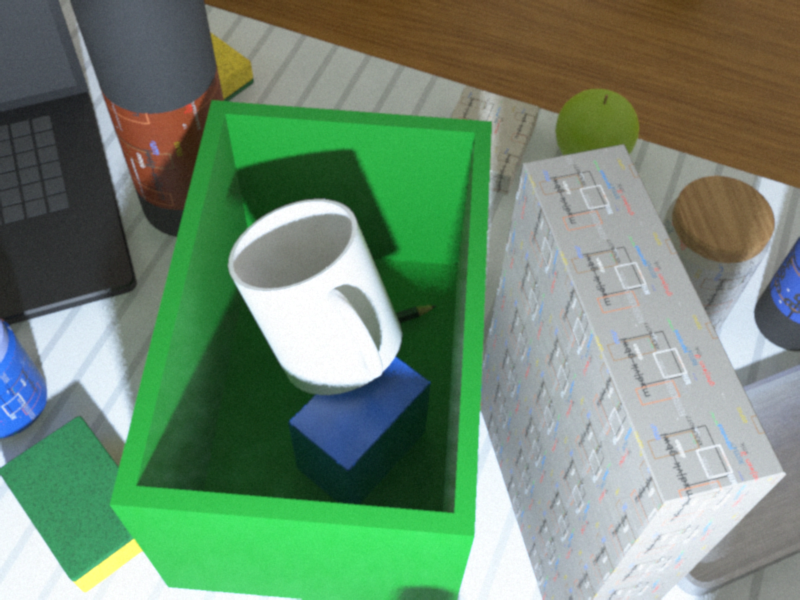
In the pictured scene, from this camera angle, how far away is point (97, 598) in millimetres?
659

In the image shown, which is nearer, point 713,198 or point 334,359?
point 334,359

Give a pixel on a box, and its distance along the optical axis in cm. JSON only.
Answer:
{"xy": [612, 390], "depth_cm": 44.0}

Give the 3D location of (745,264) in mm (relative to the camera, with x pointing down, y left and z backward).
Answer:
(-25, -248, -682)

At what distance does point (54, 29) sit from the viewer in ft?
2.77

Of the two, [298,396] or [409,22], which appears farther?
[409,22]

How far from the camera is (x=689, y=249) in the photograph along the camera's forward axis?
0.69 metres

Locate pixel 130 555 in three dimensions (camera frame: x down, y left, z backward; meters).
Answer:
(0.179, 0.189, -0.665)

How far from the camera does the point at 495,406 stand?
68.5 cm

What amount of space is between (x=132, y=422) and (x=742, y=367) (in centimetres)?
48.2

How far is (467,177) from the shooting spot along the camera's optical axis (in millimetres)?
708

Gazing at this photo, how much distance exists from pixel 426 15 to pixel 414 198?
4.263ft

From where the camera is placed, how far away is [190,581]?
0.64 m

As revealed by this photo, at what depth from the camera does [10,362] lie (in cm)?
66.1

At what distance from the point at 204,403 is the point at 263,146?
0.19m

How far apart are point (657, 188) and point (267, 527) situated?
0.50 meters

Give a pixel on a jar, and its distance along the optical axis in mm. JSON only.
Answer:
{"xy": [720, 239], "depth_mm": 672}

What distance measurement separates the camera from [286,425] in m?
0.73

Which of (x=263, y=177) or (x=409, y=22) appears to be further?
(x=409, y=22)
